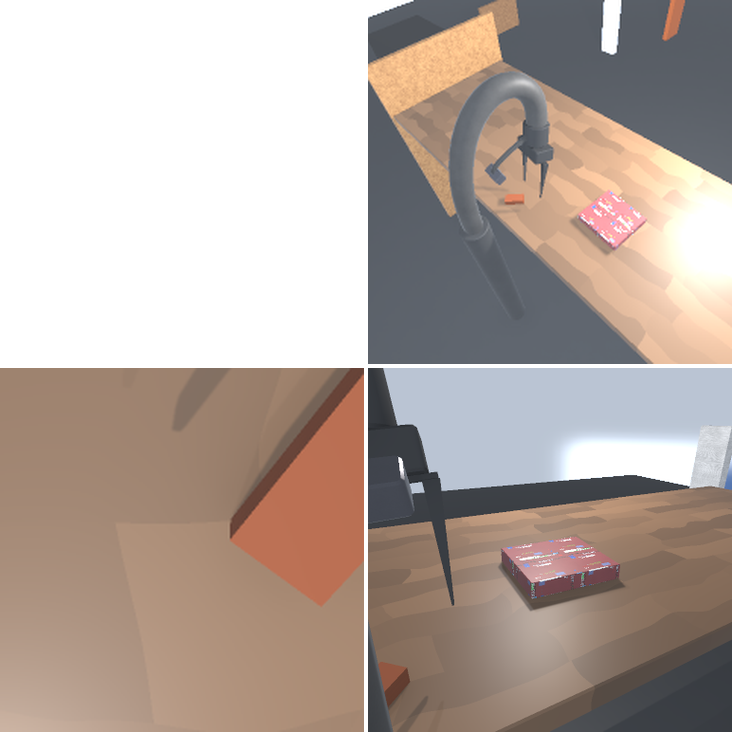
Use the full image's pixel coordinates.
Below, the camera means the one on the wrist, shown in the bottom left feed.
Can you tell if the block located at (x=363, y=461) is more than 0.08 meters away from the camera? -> yes
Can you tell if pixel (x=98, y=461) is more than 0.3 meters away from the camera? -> no
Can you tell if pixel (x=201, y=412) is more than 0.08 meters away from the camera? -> yes
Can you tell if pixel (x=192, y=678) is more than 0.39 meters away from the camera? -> no
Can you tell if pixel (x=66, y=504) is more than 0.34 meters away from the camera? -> no
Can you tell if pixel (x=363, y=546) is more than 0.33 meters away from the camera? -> no
